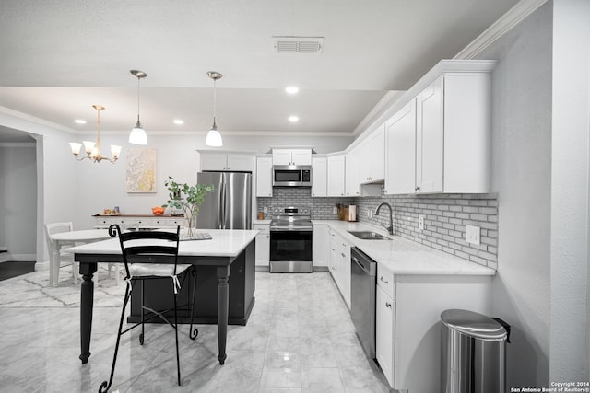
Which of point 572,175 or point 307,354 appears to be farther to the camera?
point 307,354

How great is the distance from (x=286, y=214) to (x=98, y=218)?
12.0 ft

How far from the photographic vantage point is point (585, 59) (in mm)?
1319

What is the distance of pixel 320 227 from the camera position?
4828mm

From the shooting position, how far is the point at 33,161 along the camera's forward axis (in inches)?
219

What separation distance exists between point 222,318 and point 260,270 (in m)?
2.84

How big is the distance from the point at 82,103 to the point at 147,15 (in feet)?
10.5

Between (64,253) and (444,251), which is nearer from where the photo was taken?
(444,251)

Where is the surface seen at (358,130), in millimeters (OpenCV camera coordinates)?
(1233, -1296, 5121)

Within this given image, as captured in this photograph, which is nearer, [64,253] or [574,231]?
[574,231]

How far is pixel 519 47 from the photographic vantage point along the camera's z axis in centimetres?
151

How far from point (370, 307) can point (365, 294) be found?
13cm

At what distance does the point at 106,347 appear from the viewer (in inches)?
91.6

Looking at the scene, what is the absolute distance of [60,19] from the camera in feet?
5.74

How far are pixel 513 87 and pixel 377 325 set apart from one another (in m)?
1.81

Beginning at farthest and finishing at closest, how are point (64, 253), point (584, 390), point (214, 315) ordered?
point (64, 253)
point (214, 315)
point (584, 390)

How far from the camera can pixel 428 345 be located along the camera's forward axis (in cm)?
168

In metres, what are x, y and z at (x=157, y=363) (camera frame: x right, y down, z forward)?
(-1.11, 1.34, 2.11)

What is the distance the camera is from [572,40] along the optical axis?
131 centimetres

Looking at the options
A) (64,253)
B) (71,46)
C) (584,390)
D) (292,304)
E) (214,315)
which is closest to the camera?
(584,390)

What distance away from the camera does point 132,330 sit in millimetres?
2611

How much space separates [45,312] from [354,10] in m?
4.35

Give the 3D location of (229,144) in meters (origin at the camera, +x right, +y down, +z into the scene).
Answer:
(-1.38, -1.08, 5.50)
